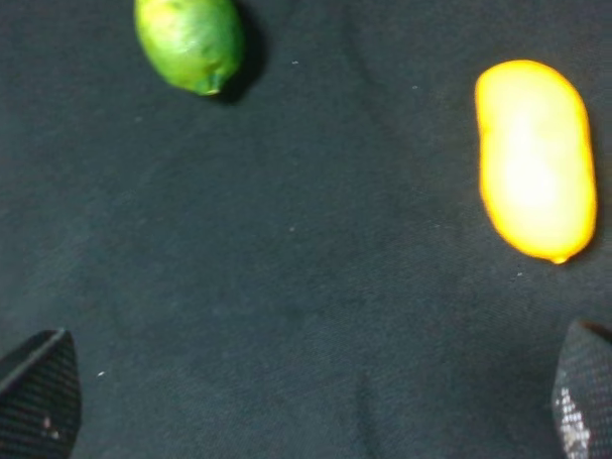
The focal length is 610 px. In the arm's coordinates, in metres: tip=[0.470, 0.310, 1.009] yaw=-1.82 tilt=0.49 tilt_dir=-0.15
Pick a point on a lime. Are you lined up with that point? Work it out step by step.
Lime: at (189, 32)
Where the gripper would land: (320, 303)
Error right in the image ≈ -0.077 m
Error up in the image ≈ 0.163 m
Image right, in the arm's axes = (cos(yaw), sin(yaw)) = (cos(-1.82), sin(-1.82)) = (-0.247, -0.969)
Image up, in the arm's axes = (-sin(yaw), cos(yaw)) = (0.969, -0.247)
Move = error right × image right + error up × image up = -0.077 × (-0.247, -0.969) + 0.163 × (0.969, -0.247) = (0.177, 0.034) m
Target = tip + move = (0.470, 0.310) + (0.177, 0.034) = (0.647, 0.344) m
Length of the move = √(0.177² + 0.034²) = 0.180 m
Lined up (within 0.02 m)? 0.180 ≥ 0.02, so no
